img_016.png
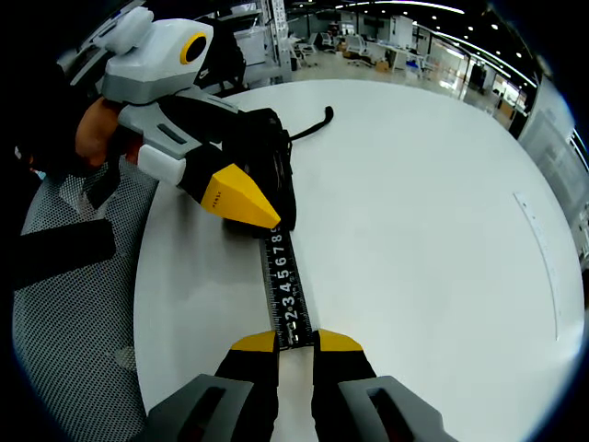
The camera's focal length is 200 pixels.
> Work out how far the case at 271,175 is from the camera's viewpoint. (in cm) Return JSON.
{"value_cm": 14.1}
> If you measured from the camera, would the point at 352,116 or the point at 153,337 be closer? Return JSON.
{"value": "point at 153,337"}
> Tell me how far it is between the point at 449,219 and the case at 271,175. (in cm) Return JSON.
{"value_cm": 17.7}
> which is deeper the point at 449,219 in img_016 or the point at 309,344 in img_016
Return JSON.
{"value": "point at 449,219 in img_016"}
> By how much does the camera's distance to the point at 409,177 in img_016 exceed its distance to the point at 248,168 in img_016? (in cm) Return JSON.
{"value_cm": 5.1}
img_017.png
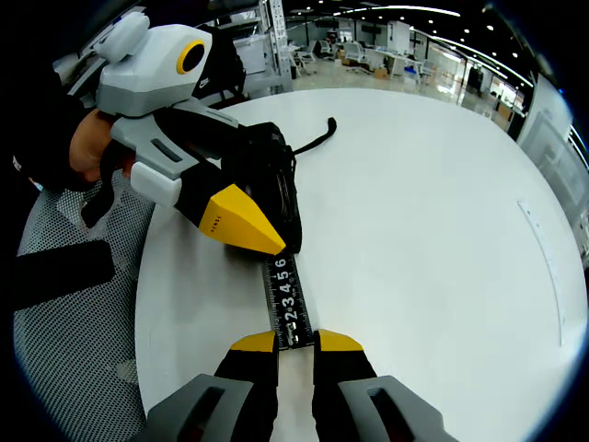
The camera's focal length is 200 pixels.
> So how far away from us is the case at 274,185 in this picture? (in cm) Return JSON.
{"value_cm": 13.0}
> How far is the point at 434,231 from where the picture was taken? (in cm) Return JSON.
{"value_cm": 15.6}
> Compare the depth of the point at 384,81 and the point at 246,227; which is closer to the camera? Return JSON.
{"value": "point at 246,227"}
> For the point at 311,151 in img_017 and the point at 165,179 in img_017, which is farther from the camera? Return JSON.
{"value": "point at 311,151 in img_017"}
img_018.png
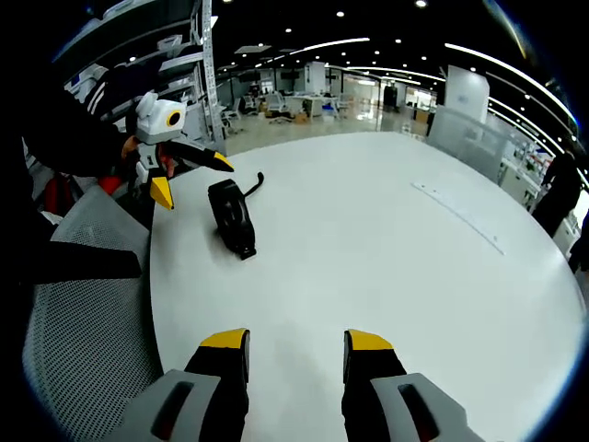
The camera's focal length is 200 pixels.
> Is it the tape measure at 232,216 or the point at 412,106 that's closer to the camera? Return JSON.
{"value": "tape measure at 232,216"}
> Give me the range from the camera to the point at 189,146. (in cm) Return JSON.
{"value_cm": 26.8}
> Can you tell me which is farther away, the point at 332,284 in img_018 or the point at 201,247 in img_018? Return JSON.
{"value": "point at 201,247 in img_018"}
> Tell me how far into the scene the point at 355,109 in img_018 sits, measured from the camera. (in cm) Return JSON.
{"value_cm": 417.8}
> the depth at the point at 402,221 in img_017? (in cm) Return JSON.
{"value_cm": 16.7}
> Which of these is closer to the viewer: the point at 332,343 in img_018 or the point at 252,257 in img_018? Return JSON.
{"value": "point at 332,343 in img_018"}
